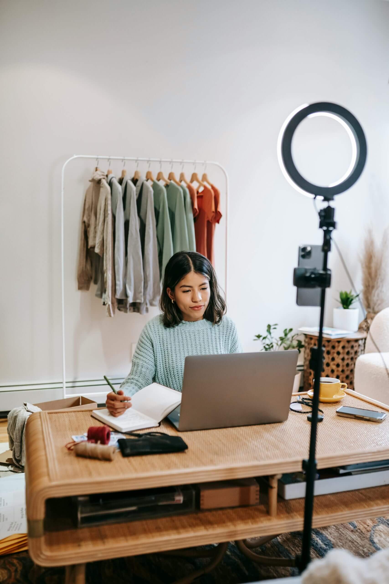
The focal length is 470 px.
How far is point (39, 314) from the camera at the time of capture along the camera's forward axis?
3.07m

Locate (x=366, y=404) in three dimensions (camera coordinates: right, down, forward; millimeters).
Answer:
(587, 382, 1620)

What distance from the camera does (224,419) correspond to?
1.29 m

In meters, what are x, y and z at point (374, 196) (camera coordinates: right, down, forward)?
(1.45, -0.77, 3.84)

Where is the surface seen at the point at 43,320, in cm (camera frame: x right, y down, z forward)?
(-98, 18, 308)

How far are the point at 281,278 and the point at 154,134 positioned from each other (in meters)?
1.40

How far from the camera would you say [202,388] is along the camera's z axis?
1212mm

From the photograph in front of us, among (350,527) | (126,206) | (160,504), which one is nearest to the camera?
(160,504)

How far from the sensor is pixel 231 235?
11.3 feet

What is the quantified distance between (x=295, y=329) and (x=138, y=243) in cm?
155

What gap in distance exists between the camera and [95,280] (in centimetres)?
306

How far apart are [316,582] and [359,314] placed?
133 inches

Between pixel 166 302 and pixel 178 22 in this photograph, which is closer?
pixel 166 302

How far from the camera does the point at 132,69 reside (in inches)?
124

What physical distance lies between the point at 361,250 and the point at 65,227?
2319 mm

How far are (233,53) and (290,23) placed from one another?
538 mm

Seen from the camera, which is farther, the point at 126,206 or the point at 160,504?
the point at 126,206

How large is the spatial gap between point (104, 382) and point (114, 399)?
1897 millimetres

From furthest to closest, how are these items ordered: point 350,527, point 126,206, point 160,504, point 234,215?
point 234,215 > point 126,206 > point 350,527 > point 160,504

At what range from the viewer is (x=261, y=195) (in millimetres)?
3531

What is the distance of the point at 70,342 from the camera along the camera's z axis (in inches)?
124

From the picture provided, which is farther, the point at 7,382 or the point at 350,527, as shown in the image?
the point at 7,382

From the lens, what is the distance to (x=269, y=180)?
355 cm
